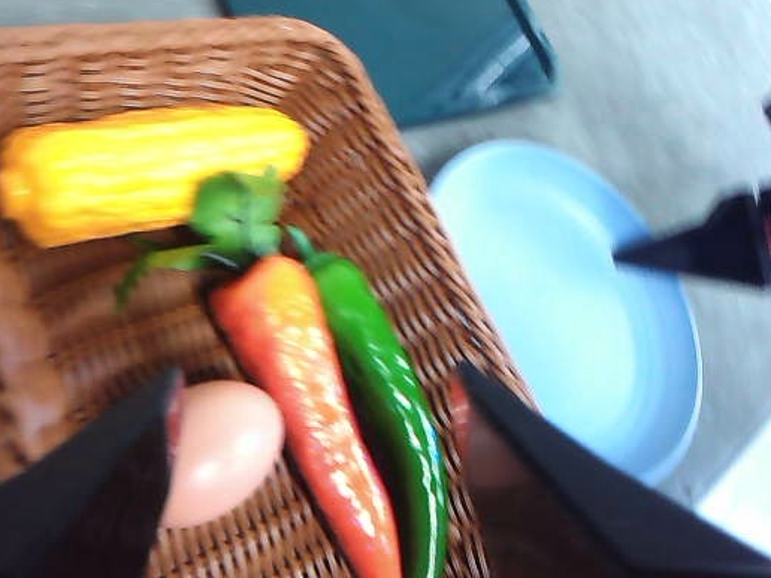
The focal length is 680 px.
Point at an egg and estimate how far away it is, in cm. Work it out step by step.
Pixel: (229, 439)
Edges: (216, 517), (239, 383)
Span in pixels = sqrt((239 - 216)^2 + (517 - 383)^2) = 136 px
Actual span: about 4.5 cm
Depth = focal length * actual span / span in pixels = 680 * 4.5 / 136 = 22.5 cm
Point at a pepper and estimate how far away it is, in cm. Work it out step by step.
Pixel: (269, 312)
Edges: (248, 271), (398, 545)
Span in pixels = sqrt((398 - 248)^2 + (545 - 271)^2) = 312 px
Actual span: about 12.2 cm
Depth = focal length * actual span / span in pixels = 680 * 12.2 / 312 = 26.6 cm
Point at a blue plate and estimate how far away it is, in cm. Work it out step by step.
Pixel: (598, 332)
Edges: (498, 142), (676, 465)
Span in pixels = sqrt((676 - 498)^2 + (465 - 142)^2) = 369 px
Actual span: about 22.2 cm
Depth = focal length * actual span / span in pixels = 680 * 22.2 / 369 = 40.9 cm
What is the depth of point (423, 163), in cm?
41.3
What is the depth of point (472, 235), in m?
0.407
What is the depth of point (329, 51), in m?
0.317
